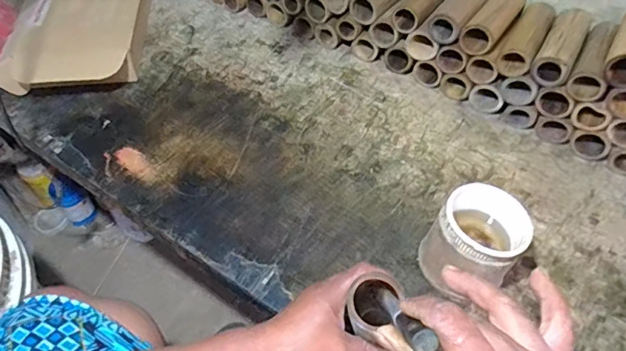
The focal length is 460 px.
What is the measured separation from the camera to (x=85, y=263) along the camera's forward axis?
1230 mm

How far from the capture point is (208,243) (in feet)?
2.14

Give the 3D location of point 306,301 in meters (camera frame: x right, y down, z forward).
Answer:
(-0.007, 0.121, 0.457)

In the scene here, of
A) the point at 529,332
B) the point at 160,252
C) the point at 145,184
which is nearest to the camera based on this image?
the point at 529,332

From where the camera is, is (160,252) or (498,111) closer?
(498,111)

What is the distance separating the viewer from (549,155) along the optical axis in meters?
0.80

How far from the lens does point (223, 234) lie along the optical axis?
2.168 feet

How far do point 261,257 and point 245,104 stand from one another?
30.7cm

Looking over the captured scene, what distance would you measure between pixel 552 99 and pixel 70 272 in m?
1.20

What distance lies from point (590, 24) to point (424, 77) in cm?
28.4

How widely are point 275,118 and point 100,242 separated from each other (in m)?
0.73

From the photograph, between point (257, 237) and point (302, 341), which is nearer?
point (302, 341)

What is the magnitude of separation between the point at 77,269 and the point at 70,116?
605mm

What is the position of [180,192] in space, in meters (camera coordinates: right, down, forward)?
(-0.203, 0.025, 0.701)

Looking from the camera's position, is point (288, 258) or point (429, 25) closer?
point (288, 258)

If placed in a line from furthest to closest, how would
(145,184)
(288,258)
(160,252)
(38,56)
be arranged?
1. (160,252)
2. (38,56)
3. (145,184)
4. (288,258)

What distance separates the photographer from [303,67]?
2.938ft

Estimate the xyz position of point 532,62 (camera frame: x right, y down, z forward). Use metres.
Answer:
(0.345, -0.179, 0.739)

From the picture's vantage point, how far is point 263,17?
98.2 centimetres

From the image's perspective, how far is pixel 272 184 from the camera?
2.349ft

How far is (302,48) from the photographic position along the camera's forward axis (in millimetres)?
941

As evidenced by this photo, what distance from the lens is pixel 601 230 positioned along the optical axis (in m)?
0.70

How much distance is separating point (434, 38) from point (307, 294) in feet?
1.74
